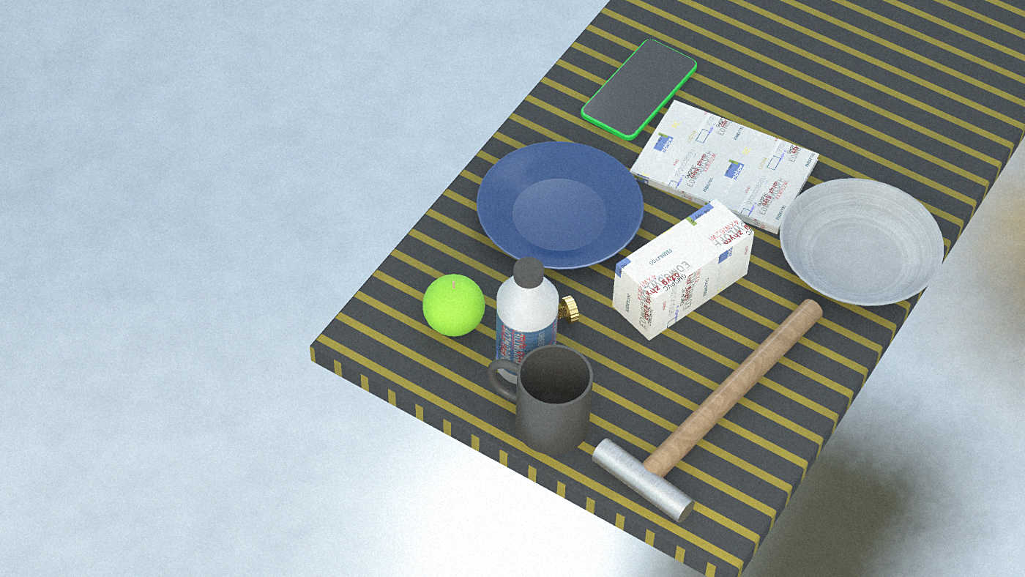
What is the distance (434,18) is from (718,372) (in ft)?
5.30

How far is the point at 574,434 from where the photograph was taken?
202.6 centimetres

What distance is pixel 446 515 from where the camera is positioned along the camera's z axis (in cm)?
295.6

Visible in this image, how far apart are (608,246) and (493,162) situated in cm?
18.3

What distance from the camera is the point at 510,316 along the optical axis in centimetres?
201.3

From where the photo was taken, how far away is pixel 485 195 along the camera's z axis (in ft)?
7.31

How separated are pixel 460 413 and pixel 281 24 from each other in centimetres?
164.6

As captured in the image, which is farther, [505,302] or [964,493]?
[964,493]

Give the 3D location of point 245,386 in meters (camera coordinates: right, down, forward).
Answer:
(-0.408, 0.149, 3.090)

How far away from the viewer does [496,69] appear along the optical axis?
3.51 metres

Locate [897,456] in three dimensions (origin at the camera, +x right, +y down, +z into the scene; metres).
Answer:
(0.577, 0.252, 3.032)

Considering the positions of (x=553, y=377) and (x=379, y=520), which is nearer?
(x=553, y=377)

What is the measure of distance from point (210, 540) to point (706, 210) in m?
1.10

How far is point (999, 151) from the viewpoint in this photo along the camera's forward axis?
2308mm

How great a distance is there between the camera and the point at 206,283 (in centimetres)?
321.0

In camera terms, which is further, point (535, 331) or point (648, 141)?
point (648, 141)

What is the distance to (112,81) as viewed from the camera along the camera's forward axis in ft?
11.40
